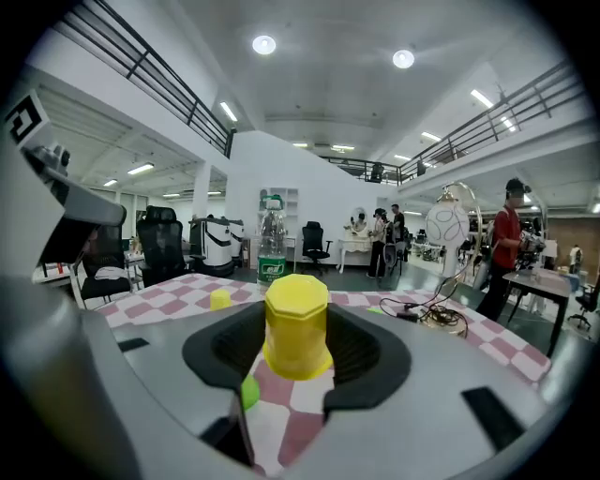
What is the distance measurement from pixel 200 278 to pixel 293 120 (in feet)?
23.670

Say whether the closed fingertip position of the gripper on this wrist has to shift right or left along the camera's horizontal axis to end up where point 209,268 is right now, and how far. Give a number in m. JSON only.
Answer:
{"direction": "left", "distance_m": 1.517}

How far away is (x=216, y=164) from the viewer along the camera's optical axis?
9.643ft

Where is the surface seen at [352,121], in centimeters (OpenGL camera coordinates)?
(244.8, 509.2, -505.4)

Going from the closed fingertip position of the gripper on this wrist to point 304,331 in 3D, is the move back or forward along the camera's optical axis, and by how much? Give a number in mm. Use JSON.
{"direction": "back", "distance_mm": 34}

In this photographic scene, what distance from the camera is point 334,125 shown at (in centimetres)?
536.7

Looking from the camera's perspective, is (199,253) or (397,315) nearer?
(397,315)

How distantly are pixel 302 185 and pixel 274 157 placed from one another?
105.2 cm

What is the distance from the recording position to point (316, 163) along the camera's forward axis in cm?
329.7

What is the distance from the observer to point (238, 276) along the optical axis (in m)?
2.522

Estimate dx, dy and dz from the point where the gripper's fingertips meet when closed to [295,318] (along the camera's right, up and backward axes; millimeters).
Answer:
(6, 8, 36)

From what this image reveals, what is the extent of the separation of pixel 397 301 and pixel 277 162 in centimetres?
366.3

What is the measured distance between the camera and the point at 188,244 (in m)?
2.080

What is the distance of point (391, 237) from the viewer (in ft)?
8.727

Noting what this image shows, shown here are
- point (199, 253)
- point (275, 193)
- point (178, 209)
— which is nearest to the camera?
point (199, 253)

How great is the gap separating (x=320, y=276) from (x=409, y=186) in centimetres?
423.5

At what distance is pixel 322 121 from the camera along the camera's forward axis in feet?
17.098

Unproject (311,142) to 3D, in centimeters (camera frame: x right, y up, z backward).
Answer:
(80.1, 501.5, -682.5)

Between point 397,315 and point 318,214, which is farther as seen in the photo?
point 318,214

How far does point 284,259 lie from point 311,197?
3.110 meters

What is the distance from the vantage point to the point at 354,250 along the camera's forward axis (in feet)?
9.918

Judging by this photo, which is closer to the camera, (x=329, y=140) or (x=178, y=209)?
(x=178, y=209)

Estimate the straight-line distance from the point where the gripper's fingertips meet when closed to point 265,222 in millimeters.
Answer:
318

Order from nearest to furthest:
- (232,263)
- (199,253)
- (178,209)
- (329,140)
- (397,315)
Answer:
(397,315) < (199,253) < (232,263) < (178,209) < (329,140)

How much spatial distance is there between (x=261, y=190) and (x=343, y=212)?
2068mm

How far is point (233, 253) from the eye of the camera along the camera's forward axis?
2914 mm

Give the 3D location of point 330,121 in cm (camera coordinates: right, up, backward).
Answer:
(147.7, 503.9, -515.3)
